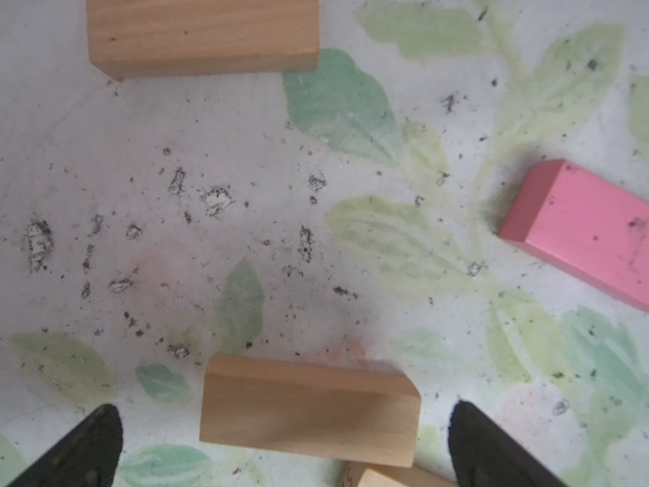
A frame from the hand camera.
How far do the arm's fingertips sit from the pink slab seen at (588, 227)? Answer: approx. 11.4 cm
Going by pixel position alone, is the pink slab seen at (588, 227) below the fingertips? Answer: no
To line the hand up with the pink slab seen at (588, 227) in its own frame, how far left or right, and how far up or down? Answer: 10.0 cm to the right, 3.9 cm up
